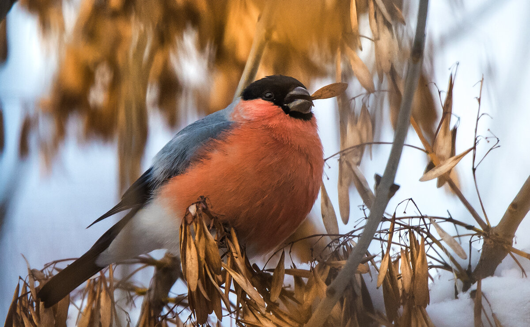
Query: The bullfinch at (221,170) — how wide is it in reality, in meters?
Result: About 0.065m.
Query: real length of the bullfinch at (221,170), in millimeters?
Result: Around 145mm, longest side.
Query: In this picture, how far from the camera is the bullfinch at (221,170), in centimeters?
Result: Somewhere near 25.1cm.
